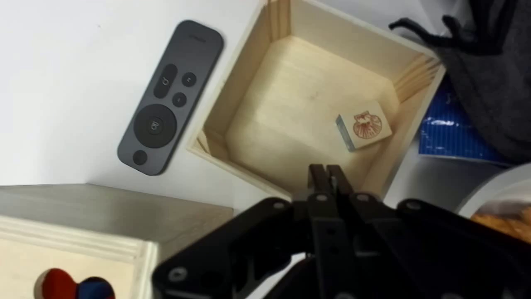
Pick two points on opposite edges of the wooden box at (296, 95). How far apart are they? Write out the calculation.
True size ≈ 12.9 cm
Edge pixels: (234, 64), (406, 149)
Size in the image = √((406 − 234)² + (149 − 64)²) = 192 px
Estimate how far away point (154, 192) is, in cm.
26.6
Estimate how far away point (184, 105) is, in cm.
26.5
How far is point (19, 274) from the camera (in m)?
0.13
